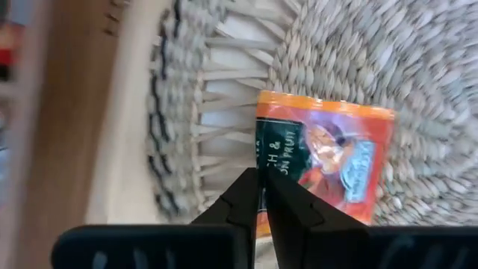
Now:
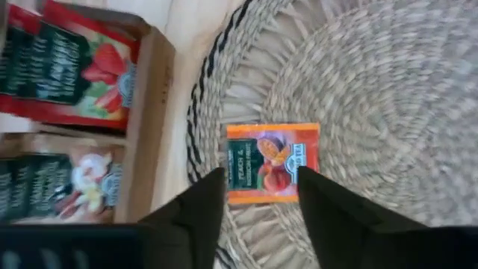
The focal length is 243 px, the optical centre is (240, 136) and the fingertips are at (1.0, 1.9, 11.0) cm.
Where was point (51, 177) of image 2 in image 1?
out of view
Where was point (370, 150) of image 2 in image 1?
[435, 141]
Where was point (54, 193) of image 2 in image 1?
out of view
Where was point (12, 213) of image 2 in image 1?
out of view
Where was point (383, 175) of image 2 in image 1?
[450, 181]
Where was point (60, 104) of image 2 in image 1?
out of view
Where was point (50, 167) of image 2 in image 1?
out of view
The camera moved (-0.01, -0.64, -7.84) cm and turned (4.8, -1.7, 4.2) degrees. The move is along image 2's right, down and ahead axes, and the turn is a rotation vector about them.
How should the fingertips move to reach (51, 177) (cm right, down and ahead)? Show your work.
Match in image 1: out of view, so can't triangulate
Depth by eye ≈ 15.5 cm
Right of the camera = (x - centre x) * depth / focal length = (51 - 240) * 15.5 / 243 = -12.1 cm
Down from the camera = (y - centre y) * depth / focal length = (177 - 136) * 15.5 / 243 = 2.6 cm
From the fingertips = (right, down, depth) - fingertips = (-12.1, 2.6, 15.5) - (1.0, 1.9, 11.0) = (-13.1, 0.7, 4.5) cm
Would the fingertips close on that exact spot? no
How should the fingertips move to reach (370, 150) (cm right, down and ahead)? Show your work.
Match in image 1: (435, 141)
Lens distortion: small
Corrected for the turn = (435, 141) rotated by (-4.8, 1.7, -4.2) degrees = (448, 147)
Shift in x = 448 - 370 = 78 px
Pixels from centre = 448 - 240 = 208 px
Depth = (focal length * move right - pixels from centre * move ahead) / shift = (243 * (-0.01) - 208 * (-7.84)) / 78 = (-2.43 - (-1630.72)) / 78 = 1628.29 / 78 = 20.9 cm
Right of the camera = (x - centre x) * depth / focal length = (370 - 240) * 20.9 / 243 = 11.2 cm
Down from the camera = (y - centre y) * depth / focal length = (150 - 136) * 20.9 / 243 = 1.2 cm
From the fingertips = (right, down, depth) - fingertips = (11.2, 1.2, 20.9) - (1.0, 1.9, 11.0) = (10.2, -0.7, 9.9) cm
Would the fingertips close on that exact spot? no
